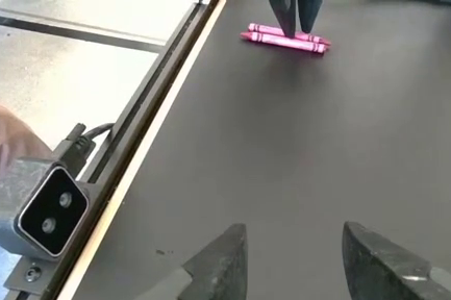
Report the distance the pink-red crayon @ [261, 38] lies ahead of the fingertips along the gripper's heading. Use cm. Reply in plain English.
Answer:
Along the tool axis, the pink-red crayon @ [261, 38] sits beyond the tool tip by 29.6 centimeters.
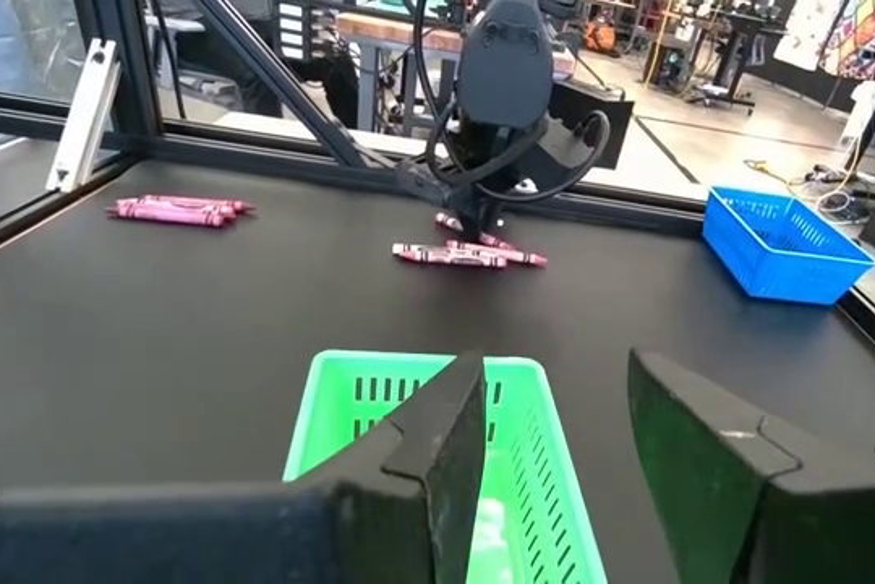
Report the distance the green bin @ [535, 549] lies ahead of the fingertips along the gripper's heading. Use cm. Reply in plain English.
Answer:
Along the tool axis, the green bin sits beyond the tool tip by 7.9 centimeters.
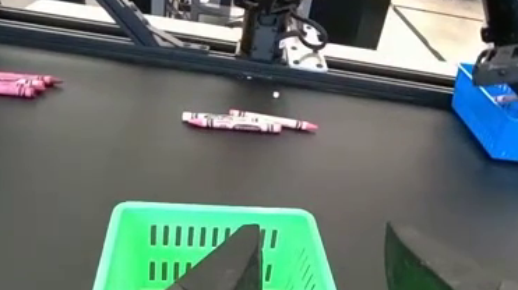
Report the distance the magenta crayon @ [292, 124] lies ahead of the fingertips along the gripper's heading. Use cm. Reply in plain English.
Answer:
Along the tool axis, the magenta crayon @ [292, 124] sits beyond the tool tip by 36.6 centimeters.
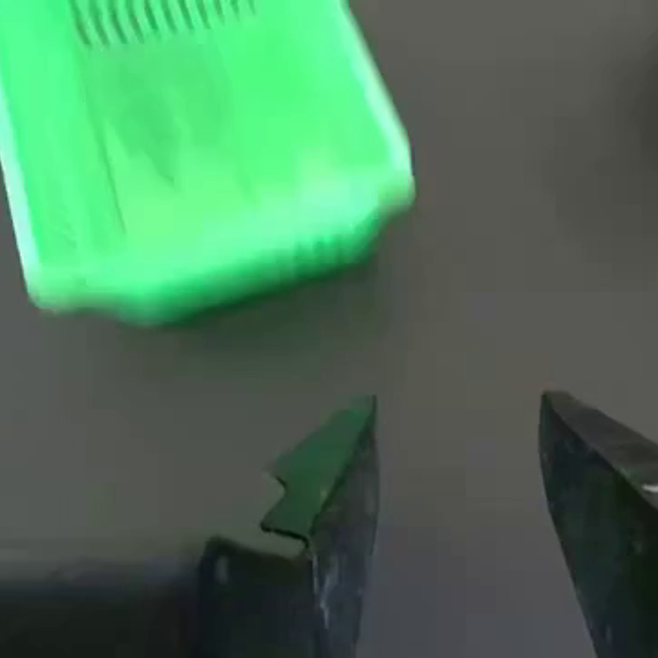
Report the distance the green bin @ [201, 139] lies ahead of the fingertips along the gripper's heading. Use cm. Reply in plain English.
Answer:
Along the tool axis, the green bin sits beyond the tool tip by 15.7 centimeters.
